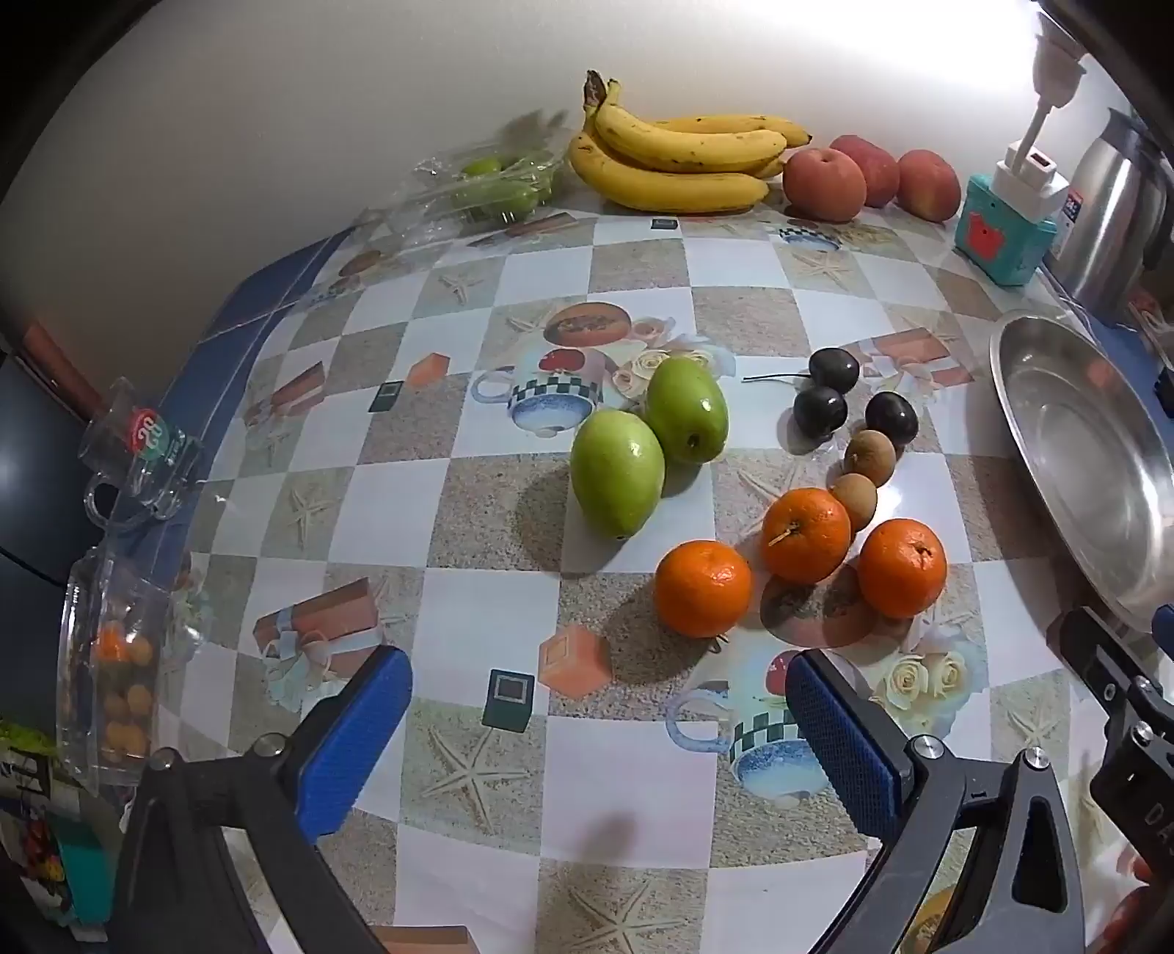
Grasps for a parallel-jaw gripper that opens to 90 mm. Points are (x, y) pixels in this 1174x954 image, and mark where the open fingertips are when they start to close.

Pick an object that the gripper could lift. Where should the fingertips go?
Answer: [[603, 403], [722, 513]]

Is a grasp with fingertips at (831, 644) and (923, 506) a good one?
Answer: Yes

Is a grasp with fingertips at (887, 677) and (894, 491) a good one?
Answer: Yes

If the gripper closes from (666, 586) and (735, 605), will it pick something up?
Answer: No

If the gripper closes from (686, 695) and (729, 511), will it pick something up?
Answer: Yes

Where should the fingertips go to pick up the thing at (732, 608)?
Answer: [[631, 578], [770, 613]]

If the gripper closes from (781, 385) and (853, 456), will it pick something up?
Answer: No

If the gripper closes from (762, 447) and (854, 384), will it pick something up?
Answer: Yes

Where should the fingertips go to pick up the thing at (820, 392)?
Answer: [[800, 458], [831, 385]]

